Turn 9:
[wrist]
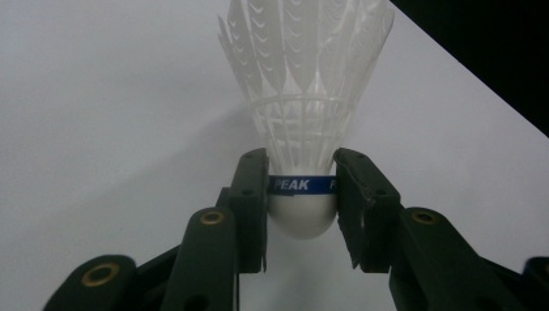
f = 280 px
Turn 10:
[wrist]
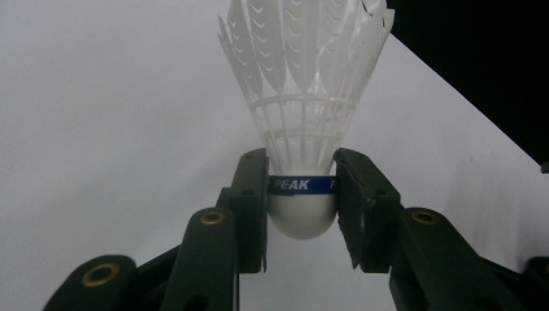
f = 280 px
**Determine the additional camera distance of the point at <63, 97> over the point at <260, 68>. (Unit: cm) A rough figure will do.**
7

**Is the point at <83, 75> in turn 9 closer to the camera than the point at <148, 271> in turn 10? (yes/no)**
No.

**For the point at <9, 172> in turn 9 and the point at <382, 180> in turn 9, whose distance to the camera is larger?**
point at <9, 172> in turn 9

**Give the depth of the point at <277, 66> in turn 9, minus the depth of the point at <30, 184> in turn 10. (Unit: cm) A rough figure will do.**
-5

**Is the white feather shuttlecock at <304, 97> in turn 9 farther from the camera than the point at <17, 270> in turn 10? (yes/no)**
No.

